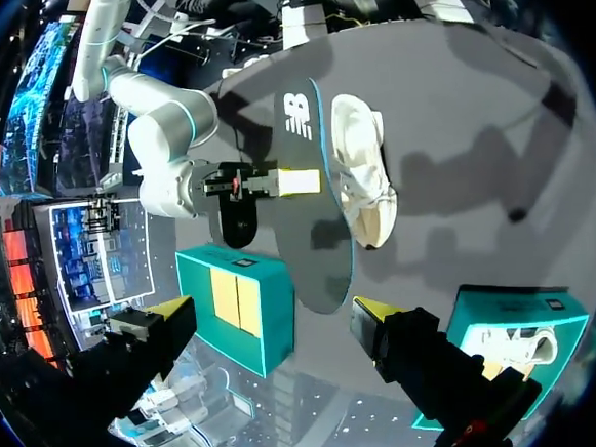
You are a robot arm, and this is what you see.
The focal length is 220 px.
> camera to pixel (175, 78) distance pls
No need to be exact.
In this image, the depth of pixel (175, 78) is roughly 1.97 m.
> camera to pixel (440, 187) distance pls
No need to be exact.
In this image, the depth of pixel (440, 187) is roughly 0.35 m.
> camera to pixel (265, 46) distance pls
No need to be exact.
In this image, the depth of pixel (265, 46) is roughly 1.36 m.
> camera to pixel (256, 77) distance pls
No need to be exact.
In this image, the depth of pixel (256, 77) is roughly 0.55 m.
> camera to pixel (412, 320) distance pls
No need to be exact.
In this image, the depth of pixel (412, 320) is roughly 0.07 m.
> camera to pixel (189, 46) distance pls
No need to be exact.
In this image, the depth of pixel (189, 46) is roughly 1.75 m.
